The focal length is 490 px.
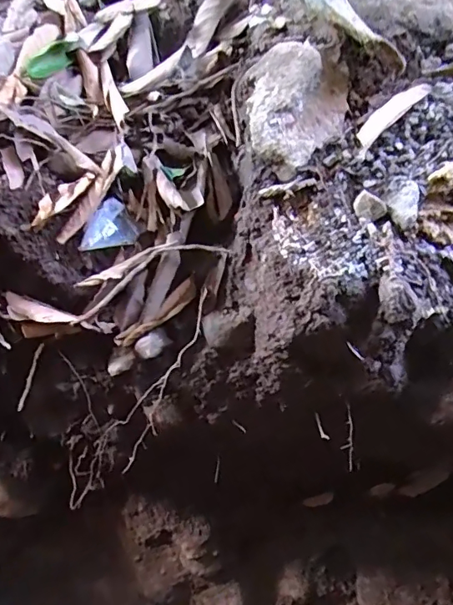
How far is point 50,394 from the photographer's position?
583 mm

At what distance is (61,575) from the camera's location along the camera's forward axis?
91.7 cm

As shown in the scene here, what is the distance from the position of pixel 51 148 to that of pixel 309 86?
0.860 ft

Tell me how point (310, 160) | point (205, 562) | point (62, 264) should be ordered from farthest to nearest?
point (205, 562) → point (62, 264) → point (310, 160)

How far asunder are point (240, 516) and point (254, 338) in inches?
17.74

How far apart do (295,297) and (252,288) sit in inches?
2.33

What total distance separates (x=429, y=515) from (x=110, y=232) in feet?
2.271

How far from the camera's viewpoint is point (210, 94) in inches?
20.46

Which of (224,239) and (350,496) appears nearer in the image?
(224,239)

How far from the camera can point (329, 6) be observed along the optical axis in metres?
0.452

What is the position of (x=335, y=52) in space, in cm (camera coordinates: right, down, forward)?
(10.4, -23.8, 46.5)

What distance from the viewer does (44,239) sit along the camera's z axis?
1.590ft

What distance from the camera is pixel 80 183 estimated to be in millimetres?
477

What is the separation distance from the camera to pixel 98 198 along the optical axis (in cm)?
48.6

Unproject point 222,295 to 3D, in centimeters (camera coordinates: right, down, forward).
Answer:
(-0.4, -0.7, 49.7)

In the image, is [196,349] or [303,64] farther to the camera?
[196,349]

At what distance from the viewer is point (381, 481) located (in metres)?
0.817

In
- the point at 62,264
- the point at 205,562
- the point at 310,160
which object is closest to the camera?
the point at 310,160

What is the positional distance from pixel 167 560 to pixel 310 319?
2.014ft

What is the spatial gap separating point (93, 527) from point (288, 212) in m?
0.760

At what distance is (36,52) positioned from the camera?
0.508 metres

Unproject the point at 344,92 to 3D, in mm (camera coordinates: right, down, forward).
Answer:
(111, -197, 458)

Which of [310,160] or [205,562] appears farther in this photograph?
[205,562]
